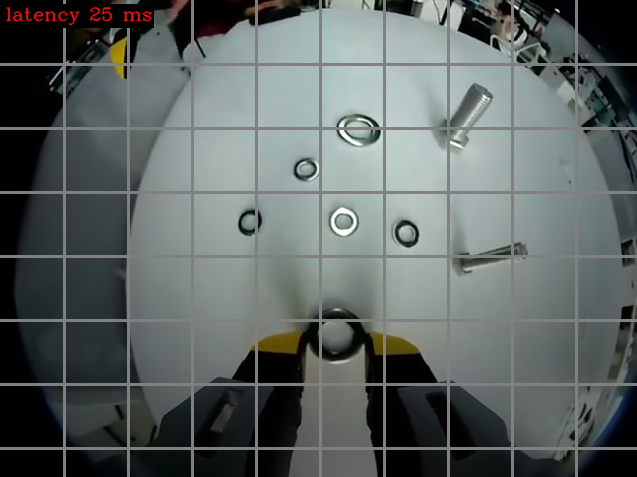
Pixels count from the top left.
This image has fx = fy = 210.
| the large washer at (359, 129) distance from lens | 0.15 m |
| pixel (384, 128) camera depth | 0.15 m |
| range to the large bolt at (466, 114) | 0.11 m |
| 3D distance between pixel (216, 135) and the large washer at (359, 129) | 0.13 m |
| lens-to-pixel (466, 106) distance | 0.11 m |
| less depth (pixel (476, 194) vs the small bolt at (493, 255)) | the small bolt at (493, 255) |
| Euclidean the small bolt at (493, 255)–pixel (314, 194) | 0.12 m |
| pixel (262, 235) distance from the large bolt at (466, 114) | 0.18 m |
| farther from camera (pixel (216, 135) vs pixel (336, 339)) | pixel (216, 135) |
